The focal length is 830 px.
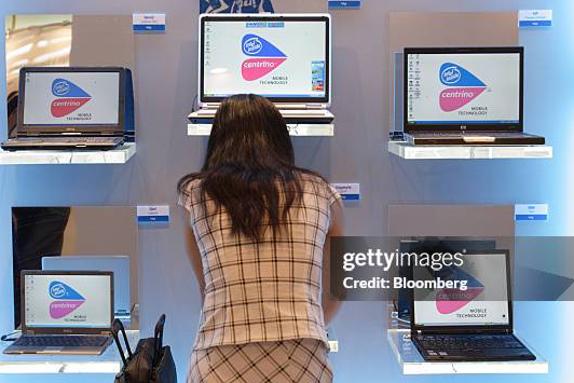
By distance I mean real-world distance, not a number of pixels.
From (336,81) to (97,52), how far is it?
0.91 metres

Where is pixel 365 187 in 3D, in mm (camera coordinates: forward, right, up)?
(3218, 304, 17)

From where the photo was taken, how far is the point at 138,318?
10.5 ft

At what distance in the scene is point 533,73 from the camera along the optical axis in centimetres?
320

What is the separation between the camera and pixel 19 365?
110 inches

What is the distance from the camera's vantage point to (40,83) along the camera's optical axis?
3022 mm

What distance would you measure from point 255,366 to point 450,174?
4.73 feet

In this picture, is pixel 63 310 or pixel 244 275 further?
pixel 63 310

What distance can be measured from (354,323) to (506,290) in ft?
1.96

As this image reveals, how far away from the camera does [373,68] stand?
3.17 metres

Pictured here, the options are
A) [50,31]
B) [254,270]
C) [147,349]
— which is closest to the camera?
[254,270]

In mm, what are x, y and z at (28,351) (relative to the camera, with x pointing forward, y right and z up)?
(2881, -907, -560)

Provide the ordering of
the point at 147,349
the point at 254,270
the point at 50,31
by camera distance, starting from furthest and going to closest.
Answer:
the point at 50,31 > the point at 147,349 > the point at 254,270

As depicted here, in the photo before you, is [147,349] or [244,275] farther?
[147,349]

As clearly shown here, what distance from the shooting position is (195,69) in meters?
3.13

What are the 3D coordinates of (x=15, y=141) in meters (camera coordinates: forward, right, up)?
(2.82, -0.93, 0.17)

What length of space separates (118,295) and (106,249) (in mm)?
180

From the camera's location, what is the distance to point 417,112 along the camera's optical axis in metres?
3.01

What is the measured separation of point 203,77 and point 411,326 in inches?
46.7

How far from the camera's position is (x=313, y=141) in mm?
3203

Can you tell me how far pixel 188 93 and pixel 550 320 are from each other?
1.70m

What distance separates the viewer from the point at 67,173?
10.5ft

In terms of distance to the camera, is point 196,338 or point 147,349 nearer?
point 196,338
